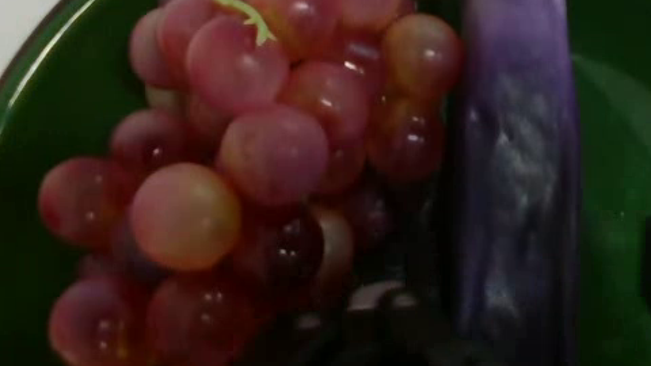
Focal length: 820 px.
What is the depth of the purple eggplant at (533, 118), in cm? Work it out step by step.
Real span ≈ 2.8 cm
Edges: (457, 117), (577, 119)
Span in the image = √((577 - 457)² + (119 - 117)²) = 120 px
Depth = focal length × real span / span in the image = 820 × 2.8 / 120 = 19.1 cm
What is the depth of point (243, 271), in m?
0.163
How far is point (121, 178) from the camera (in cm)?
17.8
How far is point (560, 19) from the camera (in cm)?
19.5
